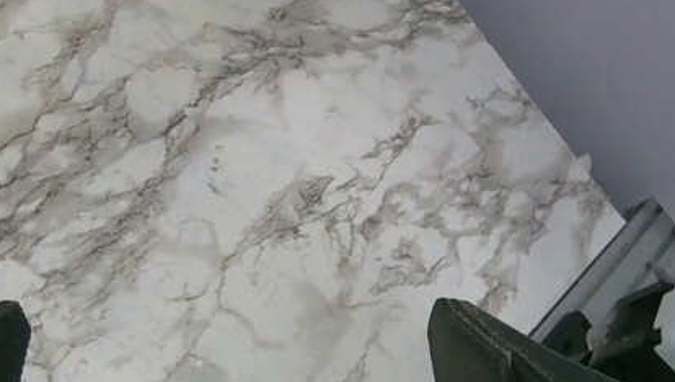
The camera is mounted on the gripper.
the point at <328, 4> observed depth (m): 0.679
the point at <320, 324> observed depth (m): 0.520
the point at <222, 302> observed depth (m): 0.485
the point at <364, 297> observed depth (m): 0.552
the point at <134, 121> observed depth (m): 0.510
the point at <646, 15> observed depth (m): 0.724
